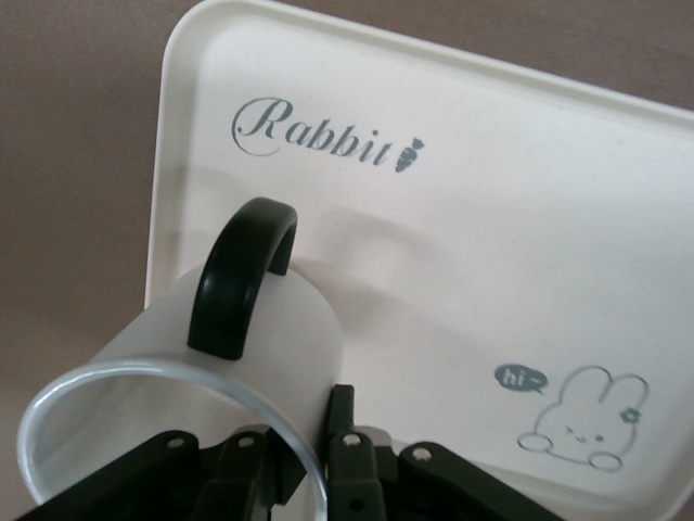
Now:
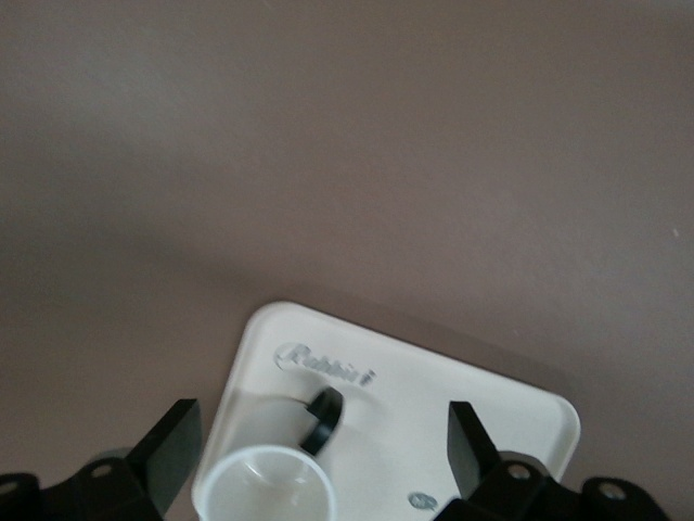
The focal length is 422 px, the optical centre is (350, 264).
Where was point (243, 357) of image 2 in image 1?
[175, 135]
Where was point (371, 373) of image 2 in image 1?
[416, 146]
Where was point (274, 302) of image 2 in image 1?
[215, 16]
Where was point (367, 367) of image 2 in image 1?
[407, 133]
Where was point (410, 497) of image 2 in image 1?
[499, 374]
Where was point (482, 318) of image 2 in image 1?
out of view
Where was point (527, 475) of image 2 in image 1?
on the gripper
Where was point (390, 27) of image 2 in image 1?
out of view
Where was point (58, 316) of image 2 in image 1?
out of view
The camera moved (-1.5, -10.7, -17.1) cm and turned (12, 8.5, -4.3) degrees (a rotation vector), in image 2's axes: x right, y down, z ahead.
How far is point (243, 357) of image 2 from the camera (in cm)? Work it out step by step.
Same point in image 1: (175, 135)
Lens distortion: small
Corrected for the turn = (175, 135) rotated by (-12, -8.5, 4.3) degrees = (114, 206)
Shift in y = 206 - 357 = -151 px
Pixels from centre = 206 - 264 = -58 px
Depth = (focal length · move down - pixels from centre · move ahead) / shift = (422 · (-10.7) - (-58) · (-17.1)) / (-151) = (-4515.4 - 991.8) / (-151) = -5507.2 / (-151) = 36.5 cm
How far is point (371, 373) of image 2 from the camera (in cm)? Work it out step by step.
Same point in image 1: (416, 146)
Lens distortion: small
Corrected for the turn = (416, 146) rotated by (-12, -8.5, 4.3) degrees = (357, 241)
Shift in y = 241 - 373 = -132 px
Pixels from centre = 241 - 264 = -23 px
Depth = (focal length · move down - pixels from centre · move ahead) / shift = (422 · (-10.7) - (-23) · (-17.1)) / (-132) = (-4515.4 - 393.3) / (-132) = -4908.7 / (-132) = 37.2 cm
